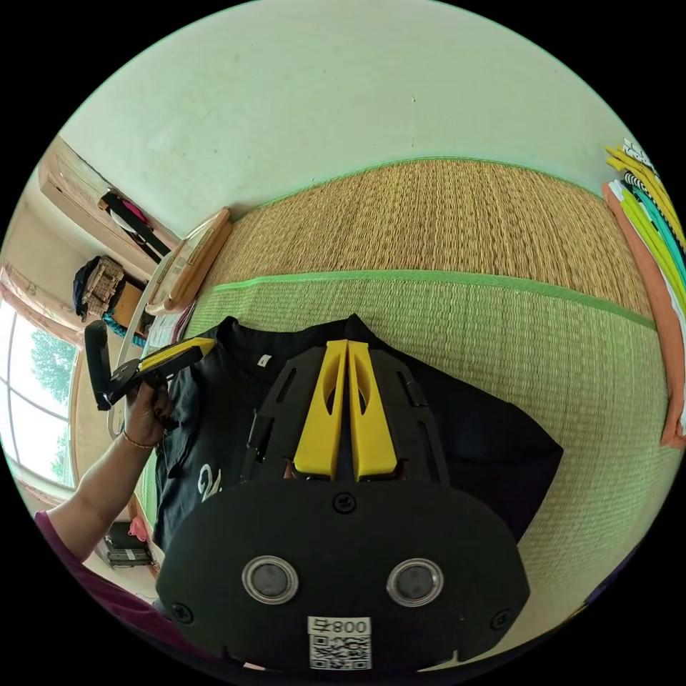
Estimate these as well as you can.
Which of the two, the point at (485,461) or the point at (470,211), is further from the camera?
the point at (470,211)
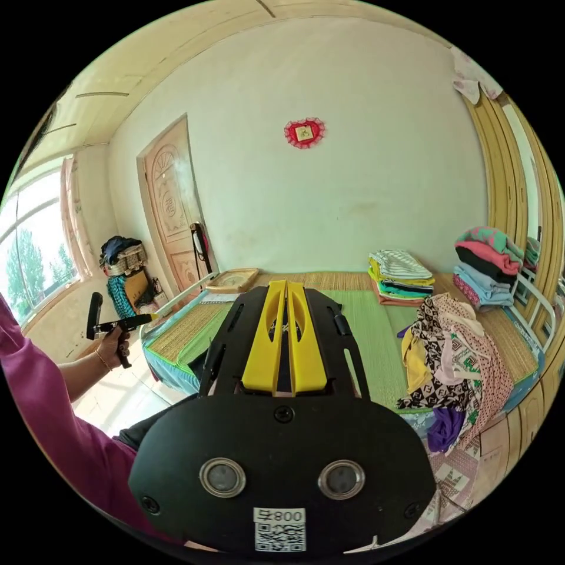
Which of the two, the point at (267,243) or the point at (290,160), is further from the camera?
the point at (267,243)
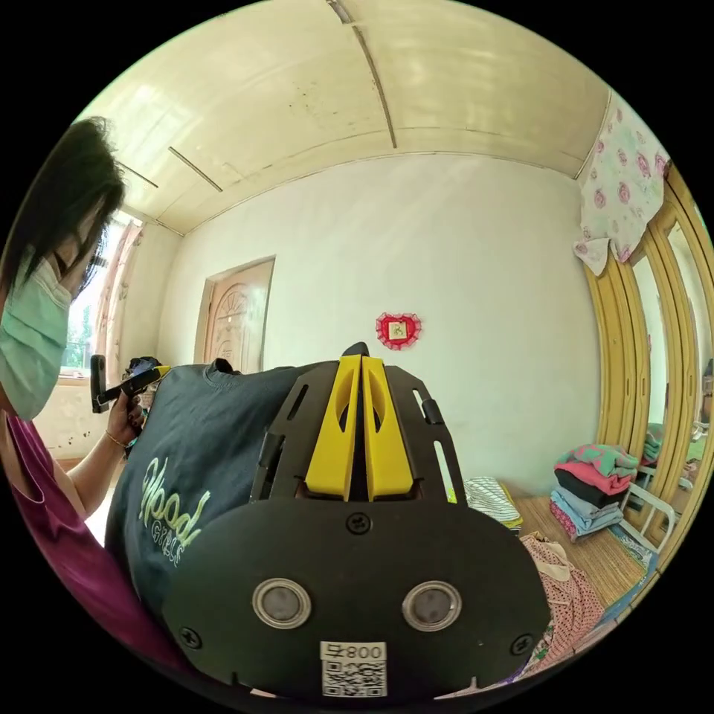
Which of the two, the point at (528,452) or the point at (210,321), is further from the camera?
the point at (210,321)
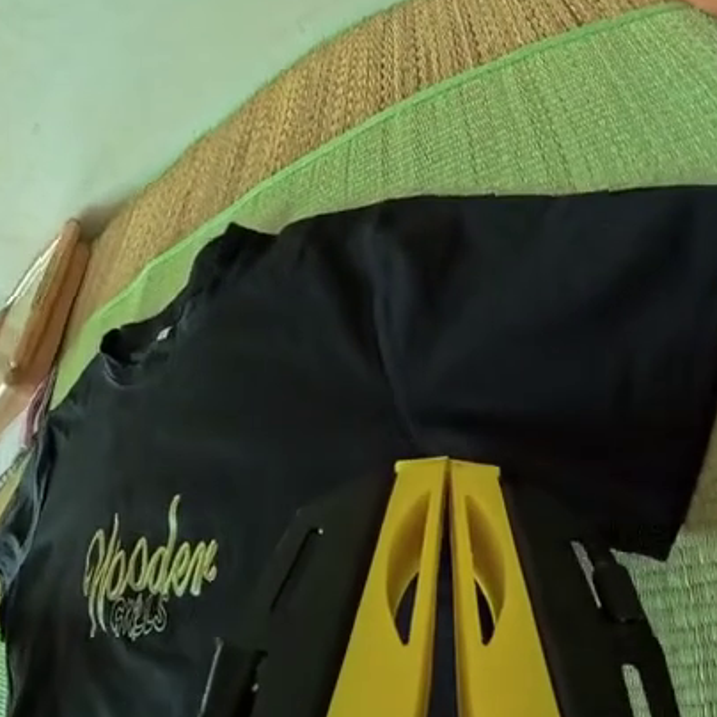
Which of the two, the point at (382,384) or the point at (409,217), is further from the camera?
the point at (409,217)
